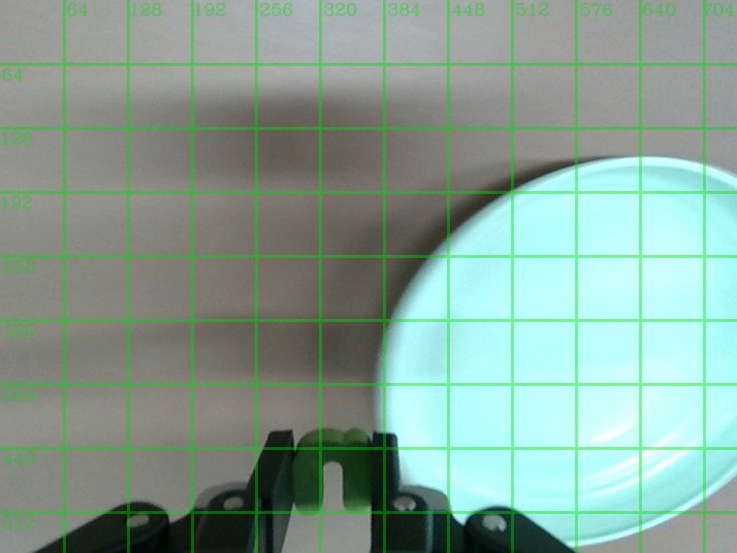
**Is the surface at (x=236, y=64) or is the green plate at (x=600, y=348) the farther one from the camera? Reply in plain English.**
The green plate at (x=600, y=348) is the more distant one.

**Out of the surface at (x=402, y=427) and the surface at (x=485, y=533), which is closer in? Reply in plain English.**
The surface at (x=485, y=533) is the nearer one.

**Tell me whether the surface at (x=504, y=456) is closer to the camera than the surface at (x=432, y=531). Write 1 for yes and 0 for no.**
0

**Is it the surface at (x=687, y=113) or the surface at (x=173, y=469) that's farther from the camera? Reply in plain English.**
Farther: the surface at (x=173, y=469)

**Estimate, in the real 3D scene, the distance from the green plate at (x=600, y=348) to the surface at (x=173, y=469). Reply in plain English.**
About 8.6 inches.

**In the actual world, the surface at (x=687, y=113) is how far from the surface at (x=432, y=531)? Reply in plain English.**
Somewhere around 8.0 inches.

